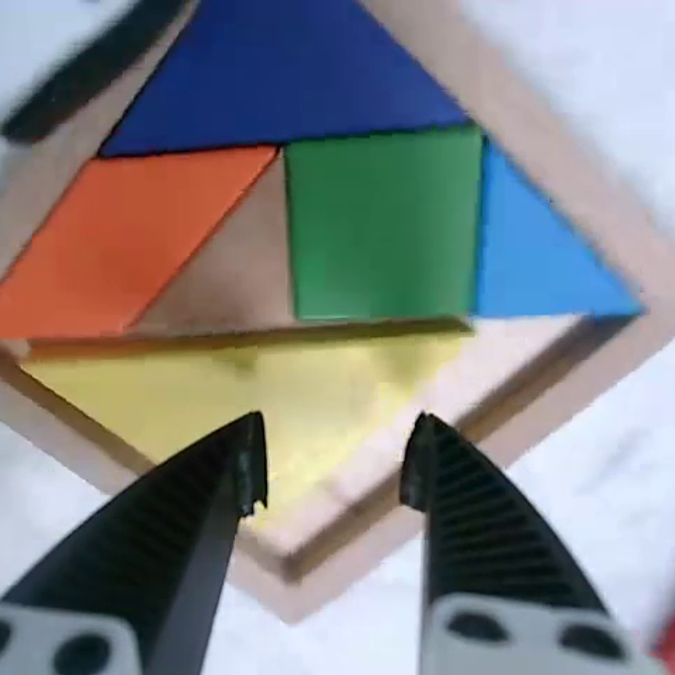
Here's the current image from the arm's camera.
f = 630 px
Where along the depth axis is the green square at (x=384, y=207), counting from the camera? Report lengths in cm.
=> Roughly 13.5 cm.
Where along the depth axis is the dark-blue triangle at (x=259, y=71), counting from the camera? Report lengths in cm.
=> Roughly 12.6 cm.
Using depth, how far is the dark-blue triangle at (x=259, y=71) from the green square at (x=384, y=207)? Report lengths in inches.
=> Roughly 1.5 in.
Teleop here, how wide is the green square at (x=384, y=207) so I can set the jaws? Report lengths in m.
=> Roughly 0.040 m.
